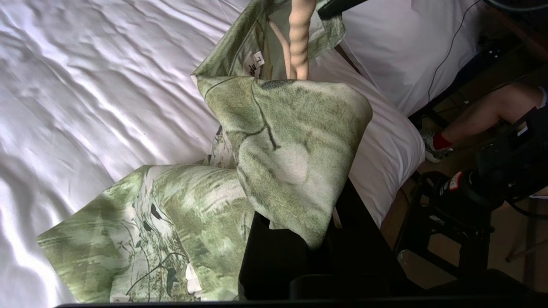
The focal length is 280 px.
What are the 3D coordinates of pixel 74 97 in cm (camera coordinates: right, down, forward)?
(-30.1, -9.0, 41.3)

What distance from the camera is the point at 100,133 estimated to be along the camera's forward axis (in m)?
0.402

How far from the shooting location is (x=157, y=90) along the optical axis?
0.469m

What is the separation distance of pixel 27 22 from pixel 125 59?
149 millimetres

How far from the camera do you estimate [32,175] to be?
0.345 m

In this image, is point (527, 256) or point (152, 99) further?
point (527, 256)

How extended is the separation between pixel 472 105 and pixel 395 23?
1.860 ft

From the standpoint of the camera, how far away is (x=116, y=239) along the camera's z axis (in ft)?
1.059

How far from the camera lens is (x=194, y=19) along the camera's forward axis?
574 mm

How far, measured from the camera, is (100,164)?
383mm

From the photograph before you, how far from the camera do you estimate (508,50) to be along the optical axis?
3.464 feet

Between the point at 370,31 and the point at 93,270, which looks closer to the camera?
the point at 93,270

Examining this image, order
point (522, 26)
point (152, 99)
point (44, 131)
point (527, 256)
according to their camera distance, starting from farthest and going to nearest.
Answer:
1. point (527, 256)
2. point (522, 26)
3. point (152, 99)
4. point (44, 131)

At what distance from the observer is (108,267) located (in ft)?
1.022

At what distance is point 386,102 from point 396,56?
56.6 centimetres

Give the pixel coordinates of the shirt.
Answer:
[291,140]

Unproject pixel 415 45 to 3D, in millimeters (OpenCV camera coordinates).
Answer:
(557, -440, 1081)

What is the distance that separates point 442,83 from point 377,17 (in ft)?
1.308
